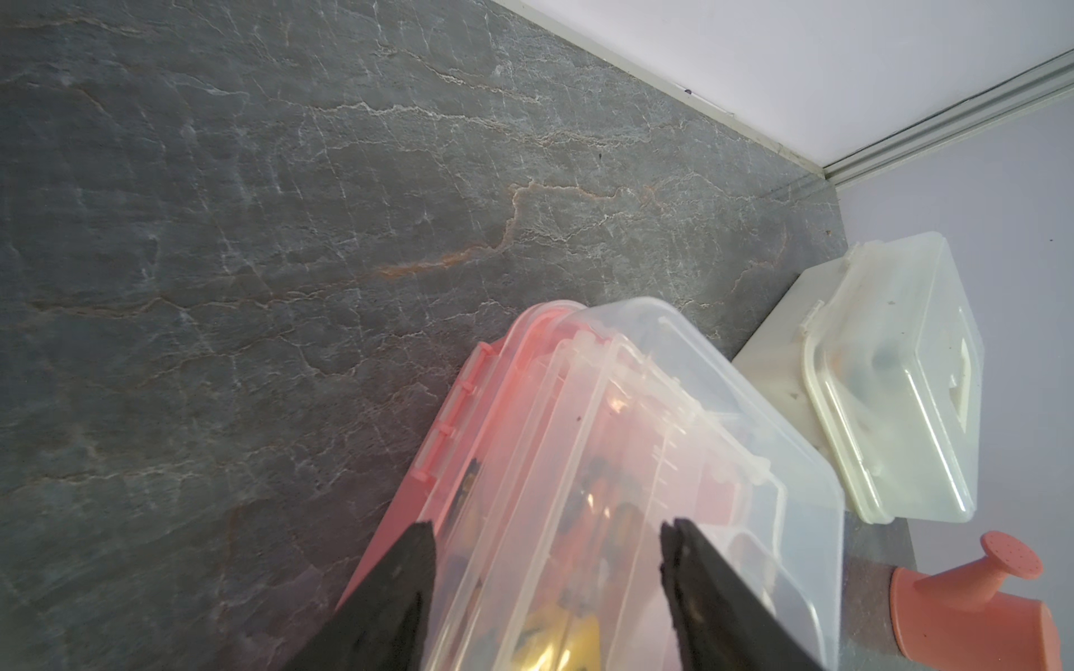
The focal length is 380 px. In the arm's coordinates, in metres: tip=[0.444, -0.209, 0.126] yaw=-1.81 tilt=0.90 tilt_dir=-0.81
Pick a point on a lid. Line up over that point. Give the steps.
Lid: pixel (893, 355)
Going straight down, the gripper lands at: (414, 491)
Offset right in the image: about 0.281 m
Offset up in the image: about 0.072 m
Image right, in the arm's axes = (cos(yaw), sin(yaw)) = (cos(-1.81), sin(-1.81)) = (-0.237, -0.972)
Image up, in the arm's axes = (-sin(yaw), cos(yaw)) = (0.972, -0.237)
Move = offset right * image right + offset up * image up = 0.281 * (-0.237, -0.972) + 0.072 * (0.972, -0.237) = (0.003, -0.290) m
Goal = tip + move = (0.444, -0.209) + (0.003, -0.290) = (0.447, -0.499) m
Distance to move = sqrt(0.003^2 + (-0.290)^2) = 0.290 m
Already lined up (within 0.02 m)? 0.290 >= 0.02, so no
